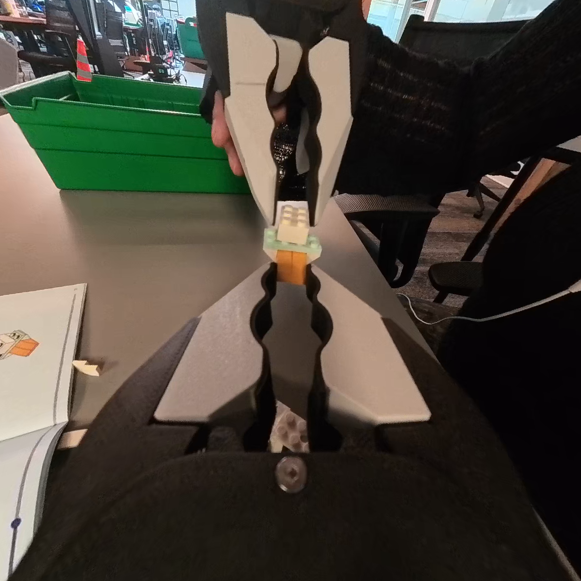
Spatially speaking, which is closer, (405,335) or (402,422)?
(402,422)

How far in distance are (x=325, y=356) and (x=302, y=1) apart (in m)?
0.180

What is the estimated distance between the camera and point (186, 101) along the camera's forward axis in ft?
1.556

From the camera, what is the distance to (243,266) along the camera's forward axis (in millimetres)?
283

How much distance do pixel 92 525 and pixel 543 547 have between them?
0.077m

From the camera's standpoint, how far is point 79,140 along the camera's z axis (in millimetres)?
317

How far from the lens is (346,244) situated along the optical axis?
0.343 meters

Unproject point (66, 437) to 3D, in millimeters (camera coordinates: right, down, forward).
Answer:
(-122, 80, 147)

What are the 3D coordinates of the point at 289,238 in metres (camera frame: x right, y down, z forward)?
(0.000, -0.028, 0.142)

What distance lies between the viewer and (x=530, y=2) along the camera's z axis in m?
3.334

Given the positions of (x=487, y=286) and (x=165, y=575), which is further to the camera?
(x=487, y=286)

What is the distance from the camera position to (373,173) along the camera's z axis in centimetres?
30.7

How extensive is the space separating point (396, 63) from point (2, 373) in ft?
1.252

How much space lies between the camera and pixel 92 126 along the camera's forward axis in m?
0.308

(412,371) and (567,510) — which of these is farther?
(567,510)

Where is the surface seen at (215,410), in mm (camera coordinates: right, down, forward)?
(-18, 29, 65)

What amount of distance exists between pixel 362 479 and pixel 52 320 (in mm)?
245

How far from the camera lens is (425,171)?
30.9 cm

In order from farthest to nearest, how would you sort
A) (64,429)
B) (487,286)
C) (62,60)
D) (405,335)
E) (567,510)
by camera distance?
1. (62,60)
2. (487,286)
3. (567,510)
4. (64,429)
5. (405,335)

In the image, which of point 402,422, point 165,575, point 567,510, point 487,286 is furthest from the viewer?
point 487,286

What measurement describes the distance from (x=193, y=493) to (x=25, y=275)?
29.0 cm

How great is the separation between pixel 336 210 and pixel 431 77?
189mm

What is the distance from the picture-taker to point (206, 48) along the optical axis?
13.1cm
